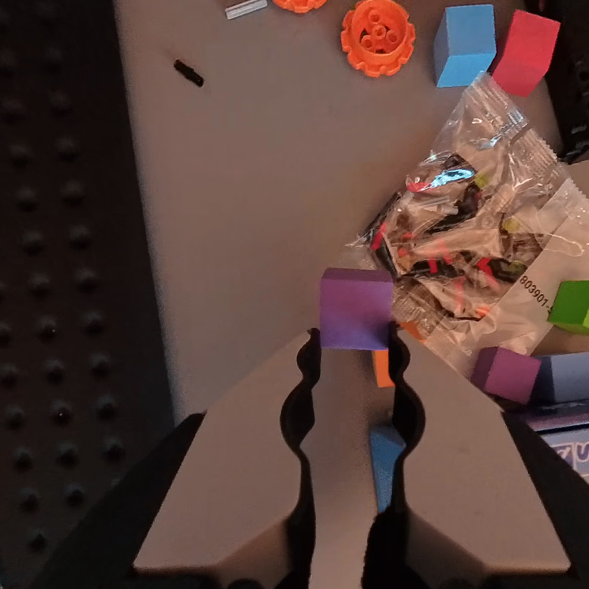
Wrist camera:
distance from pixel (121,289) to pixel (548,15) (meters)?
0.272 m.
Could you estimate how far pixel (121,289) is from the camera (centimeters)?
23.1 cm.
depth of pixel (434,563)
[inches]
2.4 in.
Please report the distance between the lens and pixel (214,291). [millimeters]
246 mm.
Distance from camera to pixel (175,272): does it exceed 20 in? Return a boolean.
False
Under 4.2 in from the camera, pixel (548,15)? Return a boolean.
False
